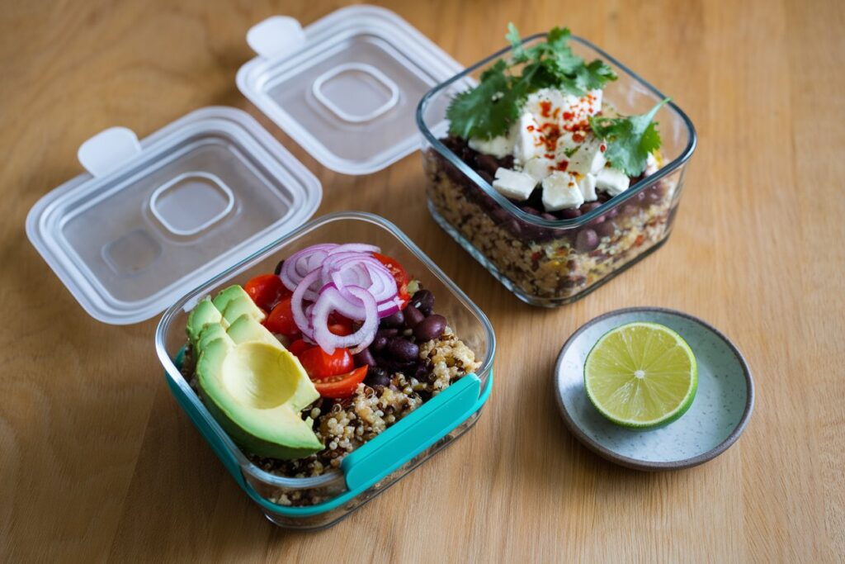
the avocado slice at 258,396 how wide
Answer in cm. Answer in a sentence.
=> A gripper closing on the avocado slice at 258,396 needs an opening of about 4.5 cm.
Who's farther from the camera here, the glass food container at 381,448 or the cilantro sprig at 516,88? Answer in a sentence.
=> When the glass food container at 381,448 and the cilantro sprig at 516,88 are compared by camera distance, the farther is the cilantro sprig.
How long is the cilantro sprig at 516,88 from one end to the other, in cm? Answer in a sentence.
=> In the real world, the longest dimension of the cilantro sprig at 516,88 is about 8.8 cm.
